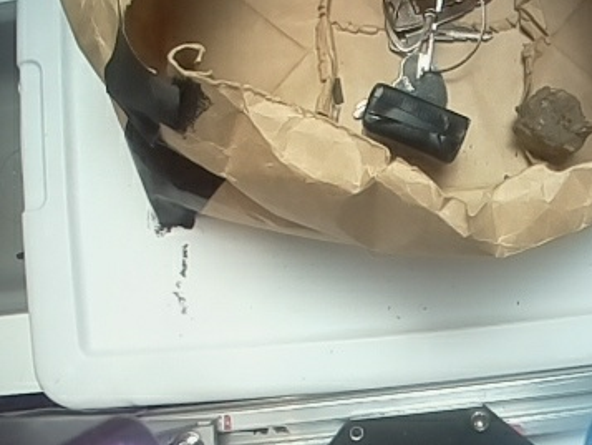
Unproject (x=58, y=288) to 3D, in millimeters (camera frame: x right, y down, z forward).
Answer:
(-126, 35, 300)

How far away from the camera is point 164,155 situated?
0.682ft

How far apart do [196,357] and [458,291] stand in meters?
0.14

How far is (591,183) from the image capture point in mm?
166

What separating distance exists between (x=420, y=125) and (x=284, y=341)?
127mm

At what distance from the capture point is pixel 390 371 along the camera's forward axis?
0.889 ft

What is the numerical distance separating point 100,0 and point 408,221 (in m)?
0.13

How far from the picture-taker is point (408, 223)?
176 mm

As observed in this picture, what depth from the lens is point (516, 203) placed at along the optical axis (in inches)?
6.56

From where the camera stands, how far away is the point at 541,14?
0.934ft

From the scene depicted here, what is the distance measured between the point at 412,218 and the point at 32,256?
0.733ft

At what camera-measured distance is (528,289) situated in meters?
0.27

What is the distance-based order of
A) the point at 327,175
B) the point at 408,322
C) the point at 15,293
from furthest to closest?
the point at 15,293 → the point at 408,322 → the point at 327,175

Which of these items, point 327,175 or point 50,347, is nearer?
point 327,175

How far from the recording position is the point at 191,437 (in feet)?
0.90

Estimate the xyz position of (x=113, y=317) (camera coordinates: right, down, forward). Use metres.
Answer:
(-0.096, 0.050, 0.294)

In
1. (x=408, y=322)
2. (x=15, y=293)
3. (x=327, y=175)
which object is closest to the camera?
(x=327, y=175)

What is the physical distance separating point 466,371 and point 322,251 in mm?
96

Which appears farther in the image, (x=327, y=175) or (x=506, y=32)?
(x=506, y=32)

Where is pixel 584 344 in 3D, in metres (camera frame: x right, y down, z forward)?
(0.146, 0.061, 0.260)

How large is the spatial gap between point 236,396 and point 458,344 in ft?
0.38

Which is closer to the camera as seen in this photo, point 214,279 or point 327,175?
point 327,175

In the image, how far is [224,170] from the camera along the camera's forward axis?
19.0cm
